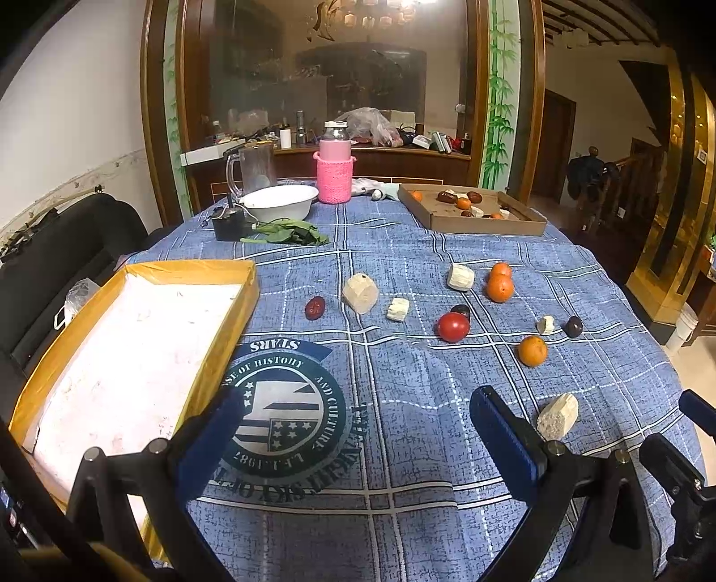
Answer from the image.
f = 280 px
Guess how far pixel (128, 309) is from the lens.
28.3 cm.
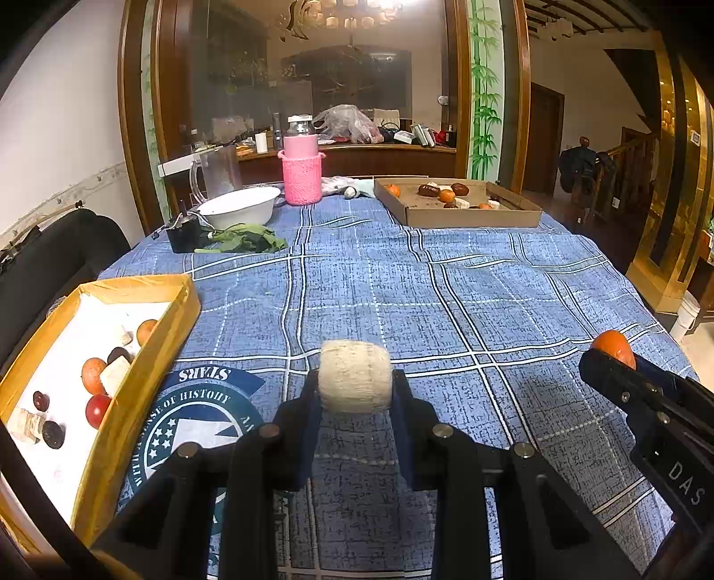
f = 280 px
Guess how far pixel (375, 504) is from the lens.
11.9 cm.
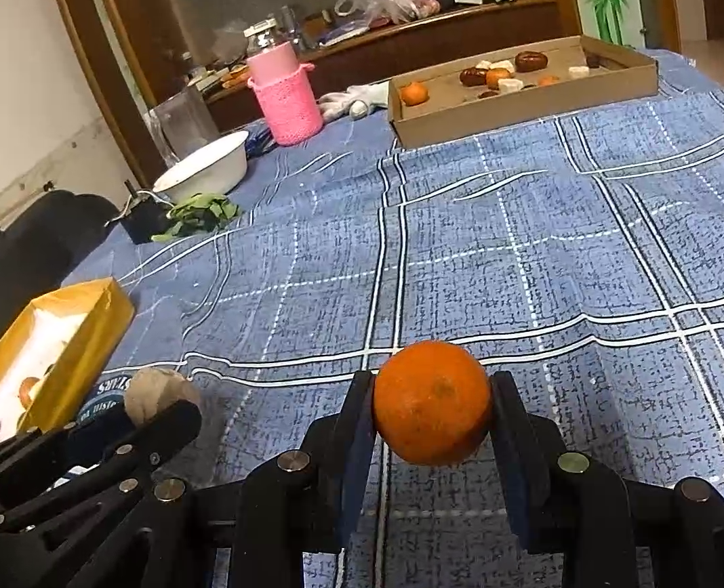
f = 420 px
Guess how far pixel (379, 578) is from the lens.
12.6 cm.
